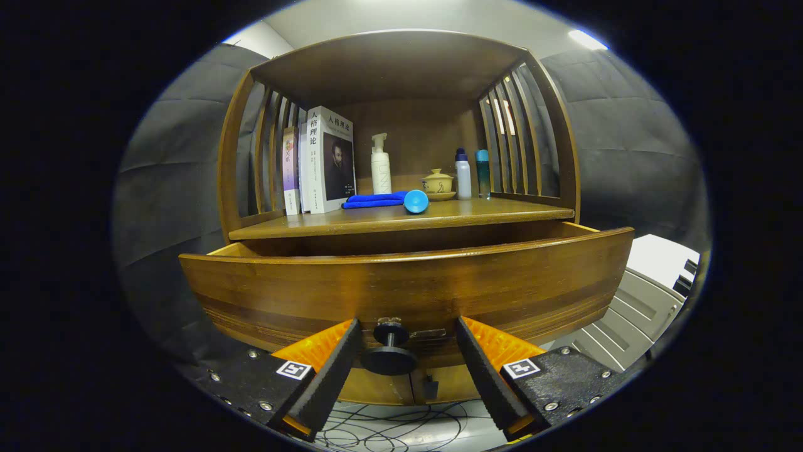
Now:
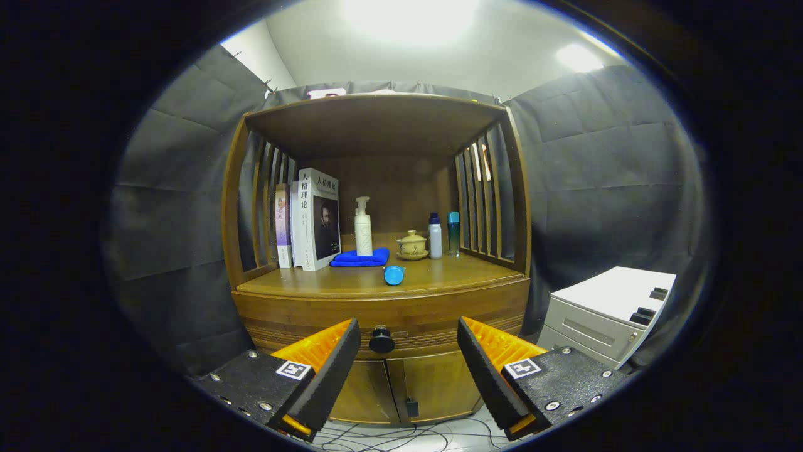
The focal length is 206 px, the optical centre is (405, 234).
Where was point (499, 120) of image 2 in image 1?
[524, 59]
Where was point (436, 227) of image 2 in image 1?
[464, 164]
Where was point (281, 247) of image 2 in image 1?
[288, 192]
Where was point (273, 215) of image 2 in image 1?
[280, 159]
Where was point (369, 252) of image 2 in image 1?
[387, 191]
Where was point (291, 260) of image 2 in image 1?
[299, 205]
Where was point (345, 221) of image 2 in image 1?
[361, 165]
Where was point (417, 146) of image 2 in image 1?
[437, 87]
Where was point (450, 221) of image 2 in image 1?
[479, 159]
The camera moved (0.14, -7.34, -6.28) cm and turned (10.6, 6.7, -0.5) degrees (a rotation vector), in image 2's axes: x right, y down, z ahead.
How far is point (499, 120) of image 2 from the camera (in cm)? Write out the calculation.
In image 1: (524, 59)
Lens distortion: too large to triangulate
Estimated depth ≈ 34.8 cm
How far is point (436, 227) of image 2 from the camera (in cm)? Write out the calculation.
In image 1: (464, 164)
Lens distortion: too large to triangulate
Estimated depth ≈ 53.3 cm
